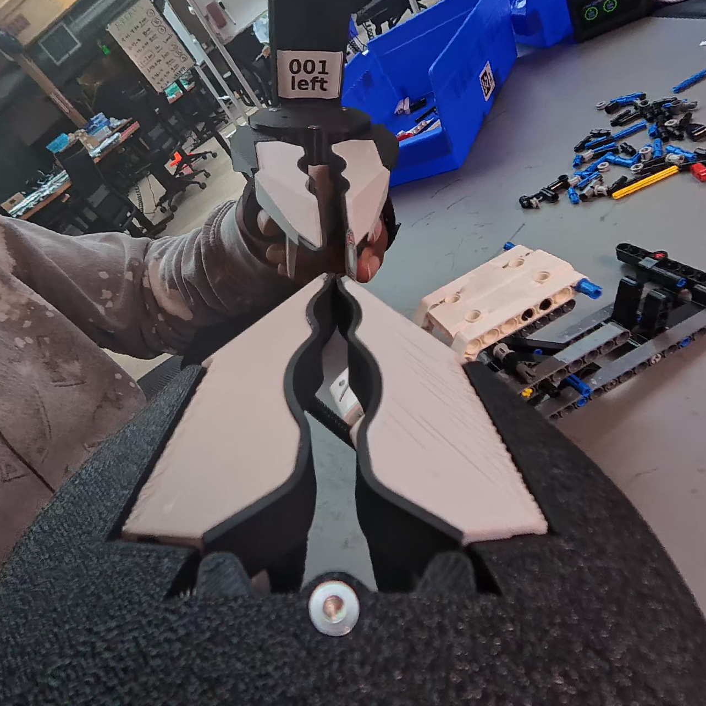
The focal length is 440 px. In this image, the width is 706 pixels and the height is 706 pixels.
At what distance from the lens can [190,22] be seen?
4.42 m

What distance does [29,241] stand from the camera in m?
0.39

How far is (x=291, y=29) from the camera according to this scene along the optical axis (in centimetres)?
23.3

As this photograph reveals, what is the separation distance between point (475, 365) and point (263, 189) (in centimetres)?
14.6

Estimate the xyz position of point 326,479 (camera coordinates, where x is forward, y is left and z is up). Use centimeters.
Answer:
(27.7, 1.7, -7.6)

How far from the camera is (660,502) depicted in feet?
0.60

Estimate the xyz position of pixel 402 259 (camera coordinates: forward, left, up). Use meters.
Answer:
(0.395, -0.043, 0.086)

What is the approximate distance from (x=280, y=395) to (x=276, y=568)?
184 mm

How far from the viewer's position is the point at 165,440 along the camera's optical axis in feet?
0.26

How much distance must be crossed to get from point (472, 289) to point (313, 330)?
0.11 meters

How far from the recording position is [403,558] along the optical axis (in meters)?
0.08

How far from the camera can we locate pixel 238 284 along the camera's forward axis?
393 mm

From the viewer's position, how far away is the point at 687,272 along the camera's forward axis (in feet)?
0.76

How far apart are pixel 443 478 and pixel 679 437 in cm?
17.3

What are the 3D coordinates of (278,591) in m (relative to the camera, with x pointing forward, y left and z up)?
(0.235, 0.039, -0.121)

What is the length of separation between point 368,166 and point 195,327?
0.973ft

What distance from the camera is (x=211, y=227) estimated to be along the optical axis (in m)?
0.38

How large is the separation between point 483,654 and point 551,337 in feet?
0.77
